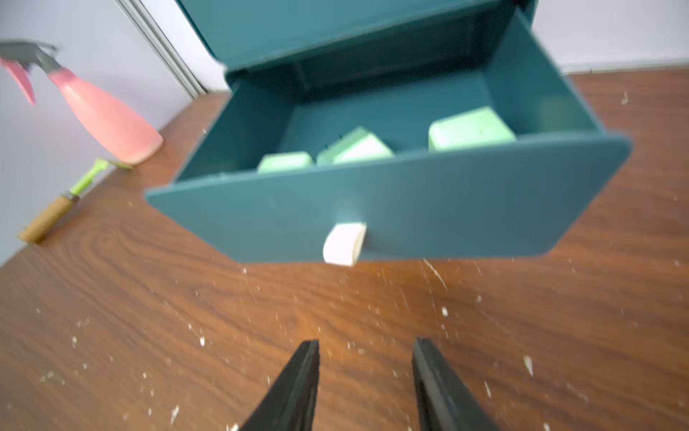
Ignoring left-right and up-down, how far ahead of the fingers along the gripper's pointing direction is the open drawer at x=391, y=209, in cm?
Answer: 2.6 cm.
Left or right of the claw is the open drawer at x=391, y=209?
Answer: Right.
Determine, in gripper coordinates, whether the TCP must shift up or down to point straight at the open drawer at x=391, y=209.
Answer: Up.
